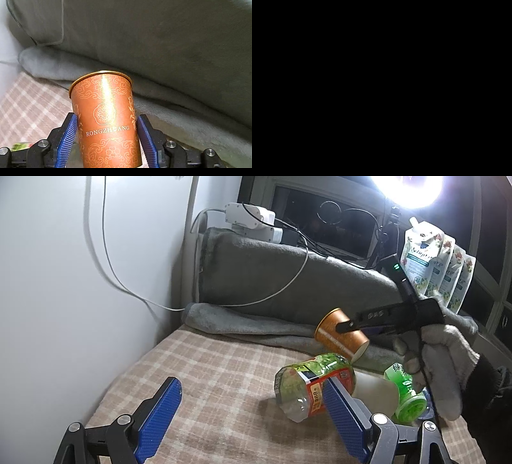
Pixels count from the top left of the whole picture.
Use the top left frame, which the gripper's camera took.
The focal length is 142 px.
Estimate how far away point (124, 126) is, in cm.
10.3
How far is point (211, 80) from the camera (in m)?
0.106
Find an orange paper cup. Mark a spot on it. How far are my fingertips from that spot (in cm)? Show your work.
Where the fingertips would meet: at (106, 120), depth ≈ 12.9 cm
Orange paper cup: at (107, 124), depth ≈ 10.1 cm
Forward = object depth − fingertip depth = 10.1 − 12.9 = -2.8 cm
Right of the fingertips ≈ 0.0 cm
Down from the fingertips ≈ -0.5 cm
Total distance = √(forward² + right² + down²) = √((-2.8)² + 0.0² + (-0.5)²) = 2.8 cm
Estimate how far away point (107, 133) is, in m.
0.099
